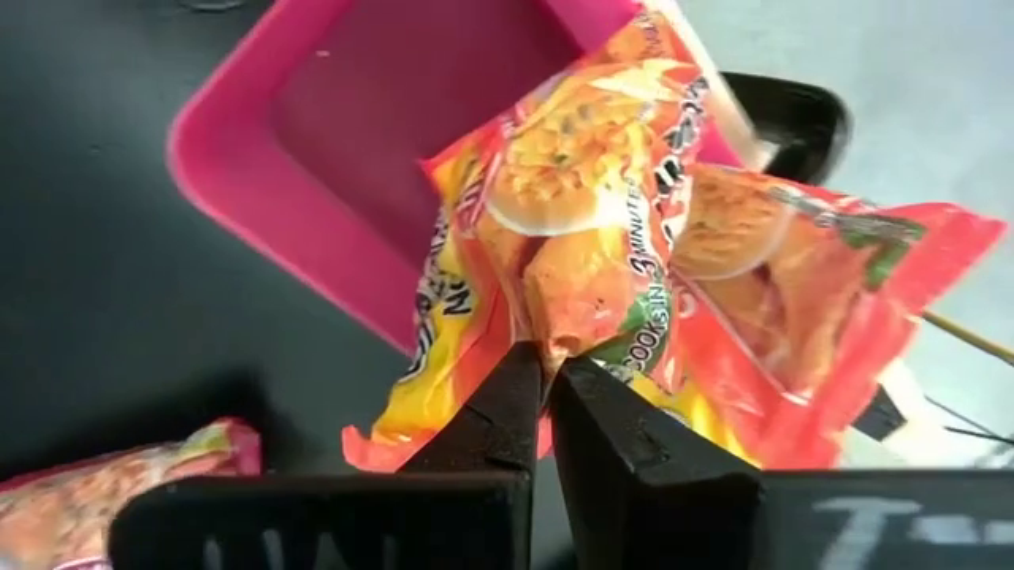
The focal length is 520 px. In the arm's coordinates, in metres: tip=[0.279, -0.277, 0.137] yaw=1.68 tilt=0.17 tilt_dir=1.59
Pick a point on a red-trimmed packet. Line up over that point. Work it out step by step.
Red-trimmed packet: pixel (60, 504)
Going straight down, the gripper lands at: (480, 216)
Error right in the image ≈ -0.184 m
Error up in the image ≈ -0.112 m
Image right, in the arm's axes = (cos(yaw), sin(yaw)) = (cos(1.68), sin(1.68)) = (-0.109, 0.994)
Image up, in the arm's axes = (-sin(yaw), cos(yaw)) = (-0.994, -0.109)
Move = error right * image right + error up * image up = -0.184 * (-0.109, 0.994) + (-0.112) * (-0.994, -0.109) = (0.131, -0.171) m
Goal = tip + move = (0.279, -0.277) + (0.131, -0.171) = (0.410, -0.448) m
Length of the move = sqrt(0.131^2 + (-0.171)^2) = 0.215 m
Lined up before the move (within 0.02 m)? 0.215 >= 0.02, so no
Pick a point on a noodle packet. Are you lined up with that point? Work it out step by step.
Noodle packet: pixel (811, 269)
Going straight down, the gripper lands at: (480, 216)
Error right in the image ≈ 0.083 m
Error up in the image ≈ 0.006 m, after correcting for the viewing angle (in raw pixels, the point is below the landing spot)
Image right, in the arm's axes = (cos(yaw), sin(yaw)) = (cos(1.68), sin(1.68)) = (-0.109, 0.994)
Image up, in the arm's axes = (-sin(yaw), cos(yaw)) = (-0.994, -0.109)
Move = error right * image right + error up * image up = 0.083 * (-0.109, 0.994) + 0.006 * (-0.994, -0.109) = (-0.015, 0.082) m
Goal = tip + move = (0.279, -0.277) + (-0.015, 0.082) = (0.264, -0.195) m
Length of the move = sqrt((-0.015)^2 + 0.082^2) = 0.083 m
Lined up (within 0.02 m)? 0.083 >= 0.02, so no
